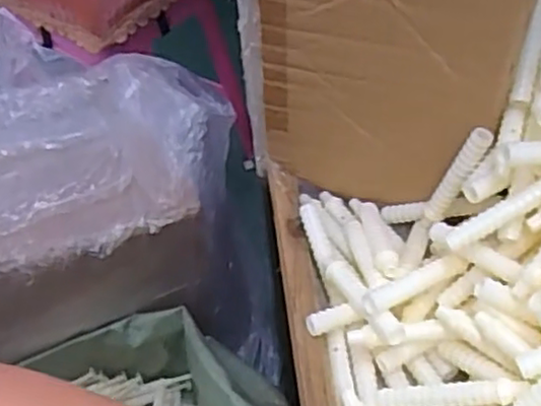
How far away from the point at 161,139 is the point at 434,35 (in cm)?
51.8

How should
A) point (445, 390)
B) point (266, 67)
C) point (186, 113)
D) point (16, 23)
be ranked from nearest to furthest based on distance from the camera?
point (445, 390)
point (266, 67)
point (186, 113)
point (16, 23)

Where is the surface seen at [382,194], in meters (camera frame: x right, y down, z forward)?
(0.089, -0.006, 0.539)

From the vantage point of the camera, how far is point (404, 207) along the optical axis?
534 millimetres

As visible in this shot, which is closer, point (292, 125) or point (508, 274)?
point (508, 274)

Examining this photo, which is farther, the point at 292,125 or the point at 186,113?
the point at 186,113

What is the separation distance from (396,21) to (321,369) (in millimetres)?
222

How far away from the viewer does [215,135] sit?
0.886 meters

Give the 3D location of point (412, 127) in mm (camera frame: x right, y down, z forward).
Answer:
(101, -53, 483)

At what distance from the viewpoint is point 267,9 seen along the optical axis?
1.444 feet

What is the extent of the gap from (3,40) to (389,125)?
2.317 feet

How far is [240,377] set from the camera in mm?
846

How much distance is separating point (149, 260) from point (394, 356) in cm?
50.6

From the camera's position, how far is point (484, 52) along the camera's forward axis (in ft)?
1.364

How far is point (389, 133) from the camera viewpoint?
0.492 meters

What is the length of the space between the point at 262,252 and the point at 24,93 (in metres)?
0.506

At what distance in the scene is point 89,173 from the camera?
2.951 ft

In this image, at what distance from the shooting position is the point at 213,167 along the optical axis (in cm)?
87.8

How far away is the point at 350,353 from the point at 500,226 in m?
0.125

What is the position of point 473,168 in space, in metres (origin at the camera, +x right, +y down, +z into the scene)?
(0.140, -0.023, 0.467)

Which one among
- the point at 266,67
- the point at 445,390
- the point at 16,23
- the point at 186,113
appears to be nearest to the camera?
the point at 445,390

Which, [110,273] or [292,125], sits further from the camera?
[110,273]

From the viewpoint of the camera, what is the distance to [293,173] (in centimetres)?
55.7
